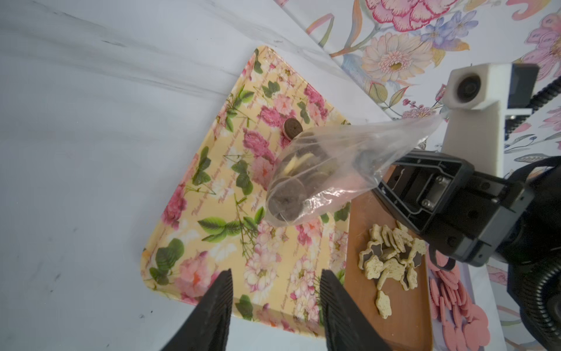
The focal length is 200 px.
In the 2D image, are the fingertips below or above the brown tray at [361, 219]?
below
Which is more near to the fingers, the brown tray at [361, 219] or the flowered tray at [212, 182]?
flowered tray
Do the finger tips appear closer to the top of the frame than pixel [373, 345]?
yes
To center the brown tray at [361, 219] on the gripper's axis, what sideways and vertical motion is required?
right 132 mm; down 116 mm
